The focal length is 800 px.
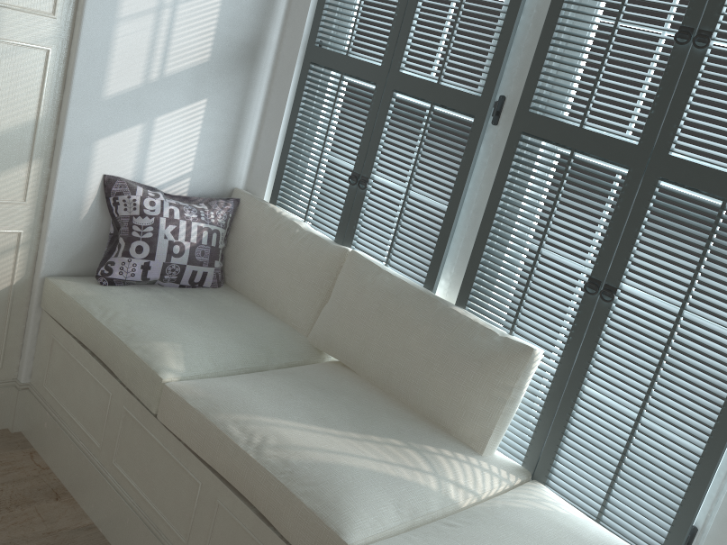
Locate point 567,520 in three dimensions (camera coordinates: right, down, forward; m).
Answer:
(0.52, 0.63, 2.05)

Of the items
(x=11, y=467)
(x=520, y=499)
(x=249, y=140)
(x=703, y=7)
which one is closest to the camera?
(x=703, y=7)

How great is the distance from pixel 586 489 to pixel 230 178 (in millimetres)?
1751

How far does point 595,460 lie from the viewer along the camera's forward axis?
2.16 m

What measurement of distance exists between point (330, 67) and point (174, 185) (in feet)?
2.37

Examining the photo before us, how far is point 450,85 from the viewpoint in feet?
8.38

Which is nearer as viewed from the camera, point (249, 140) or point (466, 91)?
point (466, 91)

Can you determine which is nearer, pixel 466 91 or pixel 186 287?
pixel 466 91

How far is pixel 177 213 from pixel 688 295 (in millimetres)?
1717

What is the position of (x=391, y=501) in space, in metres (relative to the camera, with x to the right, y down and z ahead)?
(0.07, 0.55, 1.93)

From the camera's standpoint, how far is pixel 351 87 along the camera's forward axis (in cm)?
277

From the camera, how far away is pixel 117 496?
2435 mm

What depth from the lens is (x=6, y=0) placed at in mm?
2348

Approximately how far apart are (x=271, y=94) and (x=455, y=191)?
1.00 meters

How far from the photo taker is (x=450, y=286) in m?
2.55

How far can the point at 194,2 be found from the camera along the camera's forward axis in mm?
2727

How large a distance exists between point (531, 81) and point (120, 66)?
4.40 feet

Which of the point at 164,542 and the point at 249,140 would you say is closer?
the point at 164,542

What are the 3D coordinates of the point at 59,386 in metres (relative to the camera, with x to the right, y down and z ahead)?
(-1.03, 0.38, 2.70)

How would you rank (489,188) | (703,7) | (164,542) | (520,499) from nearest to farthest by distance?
(703,7) → (520,499) → (164,542) → (489,188)

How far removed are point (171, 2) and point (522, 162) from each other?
4.28 ft

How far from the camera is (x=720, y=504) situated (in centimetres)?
200

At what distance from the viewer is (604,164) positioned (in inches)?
88.0
